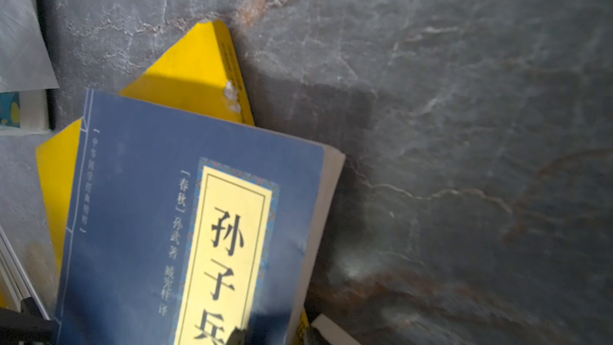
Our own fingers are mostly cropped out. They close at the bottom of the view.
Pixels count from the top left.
[request] How big is the gap between the gripper tips and the navy book at (200, 207)?
[reply] Distance from the fingertips to the navy book at (200, 207): 5.1 centimeters.
[request] How big is the gap between the gripper tips and the narrow yellow label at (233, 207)?
[reply] Distance from the fingertips to the narrow yellow label: 4.6 centimeters.
